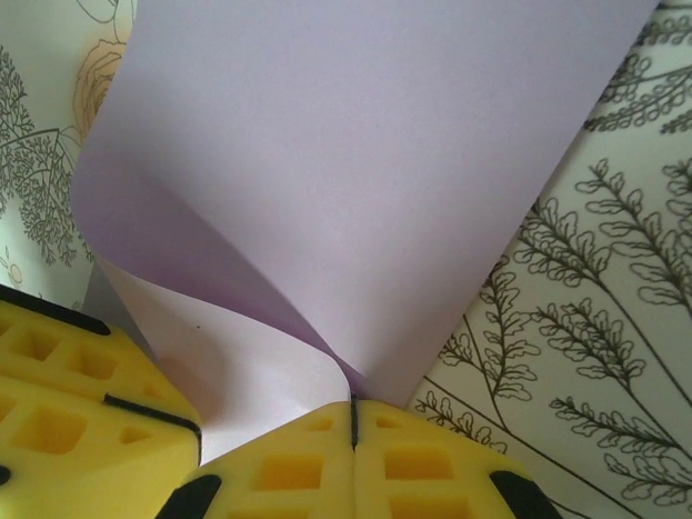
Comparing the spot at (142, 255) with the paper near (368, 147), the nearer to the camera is the paper near (368, 147).
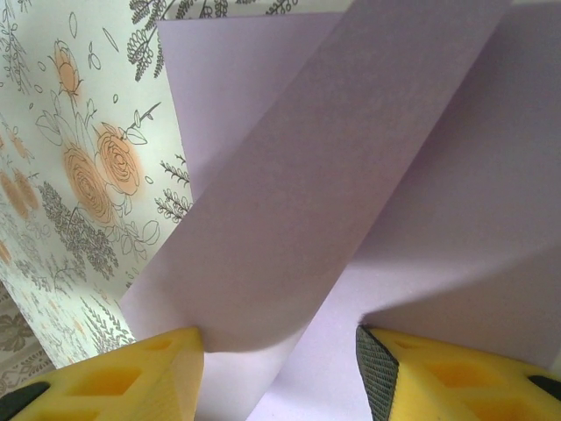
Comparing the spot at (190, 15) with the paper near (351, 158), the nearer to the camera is the paper near (351, 158).
